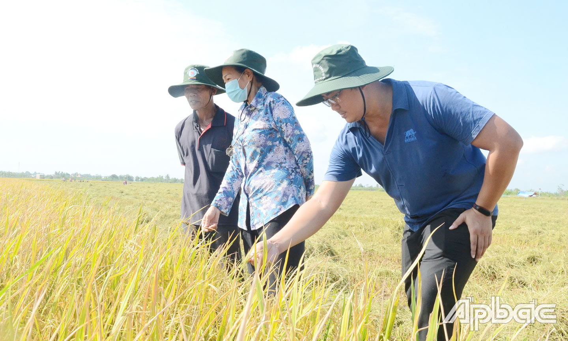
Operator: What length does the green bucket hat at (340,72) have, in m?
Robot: 0.36 m end to end.
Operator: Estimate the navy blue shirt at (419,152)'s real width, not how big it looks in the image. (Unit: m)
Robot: Probably around 0.61 m.
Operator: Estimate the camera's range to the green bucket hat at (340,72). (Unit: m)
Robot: Depth: 1.68 m.
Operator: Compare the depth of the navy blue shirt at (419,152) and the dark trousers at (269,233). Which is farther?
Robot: Probably the dark trousers.
